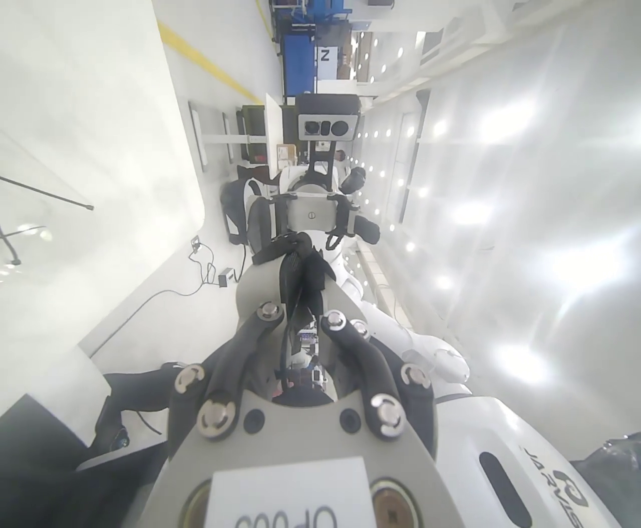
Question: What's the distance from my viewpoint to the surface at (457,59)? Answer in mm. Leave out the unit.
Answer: 4074

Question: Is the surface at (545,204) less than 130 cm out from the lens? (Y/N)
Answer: N

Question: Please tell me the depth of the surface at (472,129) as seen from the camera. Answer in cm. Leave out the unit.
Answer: 409.2

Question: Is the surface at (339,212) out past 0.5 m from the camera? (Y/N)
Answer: N

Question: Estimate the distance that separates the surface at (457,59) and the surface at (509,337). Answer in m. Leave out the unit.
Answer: 5.004

